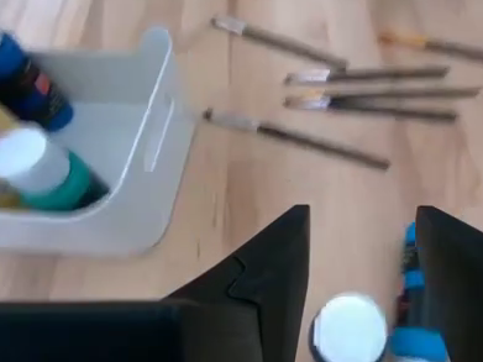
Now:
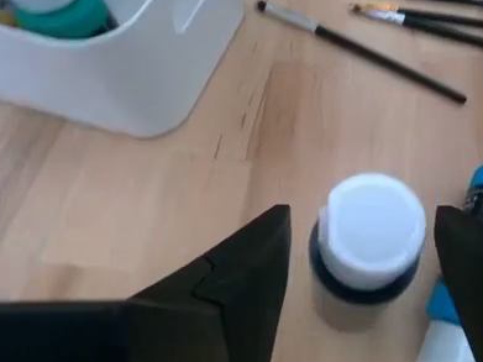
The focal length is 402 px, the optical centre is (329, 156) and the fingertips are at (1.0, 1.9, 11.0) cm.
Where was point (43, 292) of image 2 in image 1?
out of view
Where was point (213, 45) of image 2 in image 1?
[176, 164]
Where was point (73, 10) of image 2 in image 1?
[67, 185]
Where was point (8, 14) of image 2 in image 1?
[10, 197]
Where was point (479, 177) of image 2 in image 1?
[410, 234]
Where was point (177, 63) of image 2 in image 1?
[153, 195]
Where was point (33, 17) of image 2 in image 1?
[38, 200]
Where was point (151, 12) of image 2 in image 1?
[130, 173]
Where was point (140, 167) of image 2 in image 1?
[135, 281]
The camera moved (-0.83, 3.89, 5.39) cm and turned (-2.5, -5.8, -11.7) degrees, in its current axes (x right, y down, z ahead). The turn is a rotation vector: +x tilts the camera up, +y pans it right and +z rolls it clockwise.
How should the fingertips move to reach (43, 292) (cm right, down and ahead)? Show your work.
Match in image 1: out of view, so can't triangulate
Depth ≈ 18.2 cm
Right of the camera ≈ -13.1 cm
Down from the camera ≈ 6.2 cm
From the fingertips = (right, down, depth) - fingertips = (-13.1, 6.2, 18.2) - (1.0, 1.9, 11.0) = (-14.1, 4.3, 7.2) cm
Between the fingers? no
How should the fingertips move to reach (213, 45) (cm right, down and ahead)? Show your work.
Match in image 1: (176, 164)
Lens distortion: small
Without the rotation = (176, 164) rotated by (2.5, 5.8, 11.7) degrees = (224, 120)
Shift in y = 120 - 45 = 75 px
Pixels from centre = 120 - 156 = -36 px
Depth = (focal length · move down - pixels from centre · move ahead) / shift = (402 · 3.89 - (-36) · 5.39) / 75 = (1563.78 - (-194.04)) / 75 = 1757.82 / 75 = 23.4 cm
Right of the camera = (x - centre x) · depth / focal length = (213 - 329) · 23.4 / 402 = -6.8 cm
Down from the camera = (y - centre y) · depth / focal length = (45 - 156) · 23.4 / 402 = -6.5 cm
From the fingertips = (right, down, depth) - fingertips = (-6.8, -6.5, 23.4) - (1.0, 1.9, 11.0) = (-7.8, -8.4, 12.4) cm
Between the fingers? no
